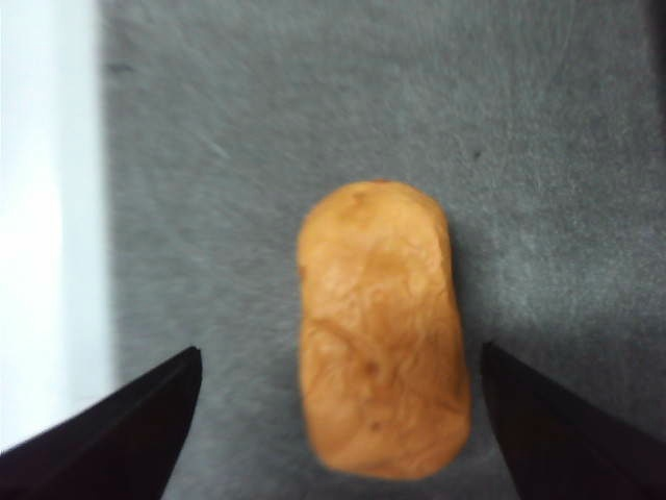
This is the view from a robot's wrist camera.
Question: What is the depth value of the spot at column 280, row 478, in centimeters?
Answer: 16.7 centimeters

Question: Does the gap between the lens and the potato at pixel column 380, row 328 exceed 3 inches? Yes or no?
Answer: yes

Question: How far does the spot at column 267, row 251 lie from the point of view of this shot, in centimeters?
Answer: 17.4 centimeters

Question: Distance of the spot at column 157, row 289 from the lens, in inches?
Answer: 6.8 inches

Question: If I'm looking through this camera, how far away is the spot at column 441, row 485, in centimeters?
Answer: 16.9 centimeters

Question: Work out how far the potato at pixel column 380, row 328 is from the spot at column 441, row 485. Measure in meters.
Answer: 0.081 meters

